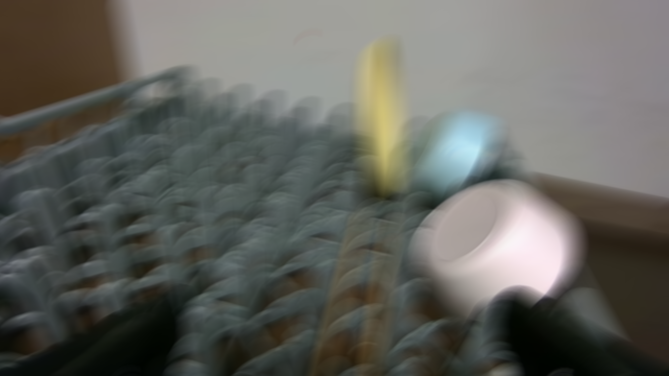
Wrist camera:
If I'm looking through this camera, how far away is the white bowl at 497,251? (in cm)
22.2 cm
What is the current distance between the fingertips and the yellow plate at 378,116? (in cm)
25.2 cm
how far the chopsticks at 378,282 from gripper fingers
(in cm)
21.3 cm
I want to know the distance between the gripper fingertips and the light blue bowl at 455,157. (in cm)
29.7 cm
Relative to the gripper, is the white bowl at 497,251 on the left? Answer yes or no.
no
